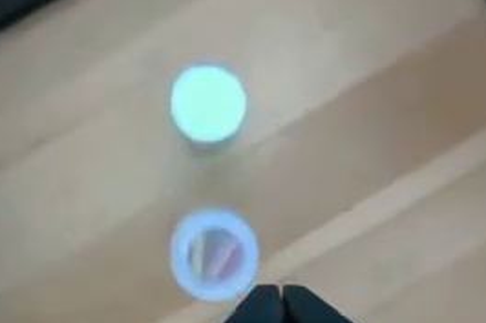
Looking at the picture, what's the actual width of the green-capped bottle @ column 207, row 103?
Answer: 2.6 cm
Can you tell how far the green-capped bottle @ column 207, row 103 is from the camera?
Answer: 20.3 cm
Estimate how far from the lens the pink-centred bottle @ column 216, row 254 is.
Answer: 21.0 cm
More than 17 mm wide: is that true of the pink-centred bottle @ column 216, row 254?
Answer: Yes
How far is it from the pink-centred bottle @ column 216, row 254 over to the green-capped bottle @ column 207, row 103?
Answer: 5.3 cm
